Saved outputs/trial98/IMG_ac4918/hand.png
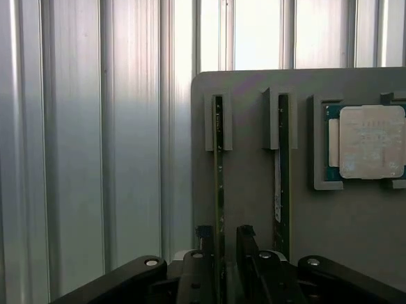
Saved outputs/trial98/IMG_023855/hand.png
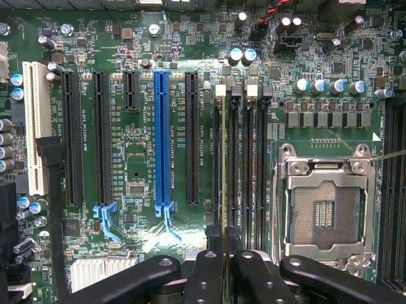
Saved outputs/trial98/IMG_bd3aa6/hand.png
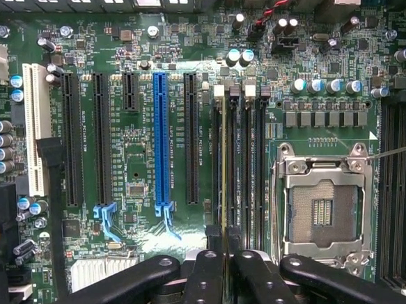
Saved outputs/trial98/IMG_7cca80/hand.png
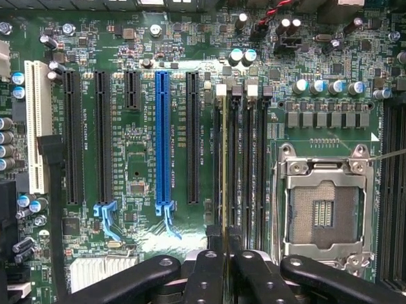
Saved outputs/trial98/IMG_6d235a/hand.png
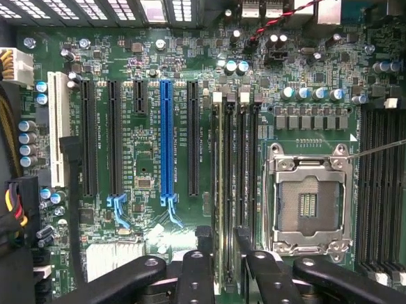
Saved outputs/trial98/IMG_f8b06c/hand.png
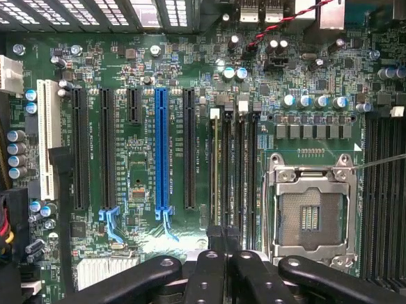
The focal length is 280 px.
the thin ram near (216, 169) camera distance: 8.4 inches.
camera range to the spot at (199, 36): 8.2 inches.
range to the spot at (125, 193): 8.5 inches.
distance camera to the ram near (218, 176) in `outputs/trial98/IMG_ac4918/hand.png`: 6.1 inches.
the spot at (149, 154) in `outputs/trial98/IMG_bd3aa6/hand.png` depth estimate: 7.7 inches.
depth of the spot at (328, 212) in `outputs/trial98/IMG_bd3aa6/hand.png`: 7.8 inches.
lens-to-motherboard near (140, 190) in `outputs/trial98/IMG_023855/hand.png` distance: 7.7 inches.
